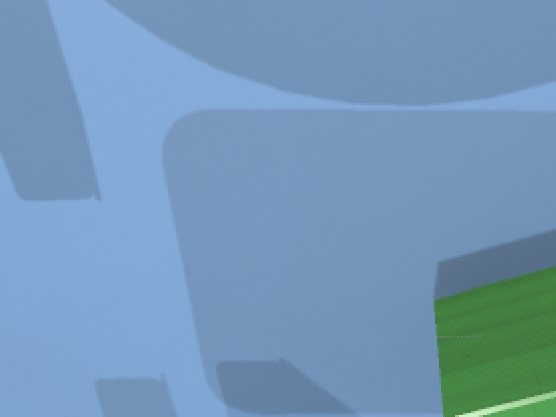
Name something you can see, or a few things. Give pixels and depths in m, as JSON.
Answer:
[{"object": "tray", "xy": [342, 134], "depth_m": 0.121}]

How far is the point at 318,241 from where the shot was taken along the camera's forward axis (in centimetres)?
13.0

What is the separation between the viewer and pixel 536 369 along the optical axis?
11.7 cm

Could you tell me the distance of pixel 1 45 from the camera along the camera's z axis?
0.387 ft

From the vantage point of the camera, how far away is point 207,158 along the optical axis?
124mm

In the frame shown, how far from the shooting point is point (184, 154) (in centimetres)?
12.4

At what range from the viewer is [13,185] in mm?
128

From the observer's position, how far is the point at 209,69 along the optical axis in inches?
4.64
